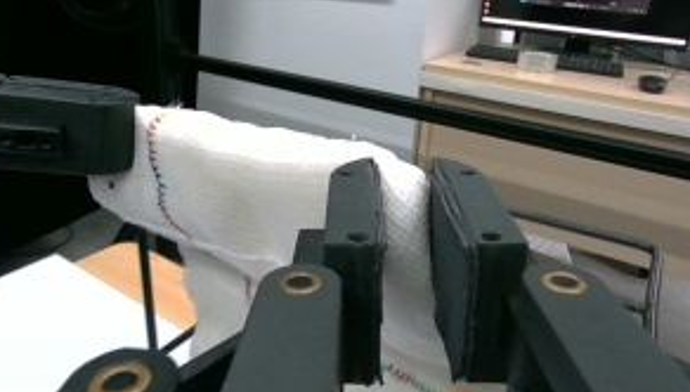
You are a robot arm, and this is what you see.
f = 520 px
dist the surface at (62, 157) to the surface at (636, 123)?
[A] 26.8 centimetres [B] 12.5 centimetres [C] 123.5 centimetres [D] 57.6 centimetres
C
Depth reading at the cloth at pixel (249, 194)?
[A] 7.7 centimetres [B] 12.8 centimetres
B
How far into the scene is the surface at (613, 121), counting from the camera?
[A] 53.2 centimetres [B] 24.5 centimetres [C] 115.5 centimetres [D] 11.3 centimetres
C
Between the surface at (405, 55) and the cloth at pixel (249, 194), how far is it?
[A] 132.4 centimetres [B] 78.4 centimetres
A
depth from camera for the surface at (62, 157)
[A] 15.3 centimetres [B] 10.7 centimetres
A
Can you see whether the surface at (575, 185) or the surface at (646, 48) is farther from the camera?
[A] the surface at (646, 48) [B] the surface at (575, 185)
A
Which of the surface at (405, 55) and the surface at (636, 123) is at the front, depth-wise?
[A] the surface at (636, 123) [B] the surface at (405, 55)
A
Please determine how far apart the surface at (646, 48) and the surface at (575, 185) are.
[A] 60.0 centimetres [B] 40.8 centimetres [C] 27.7 centimetres [D] 88.3 centimetres
A
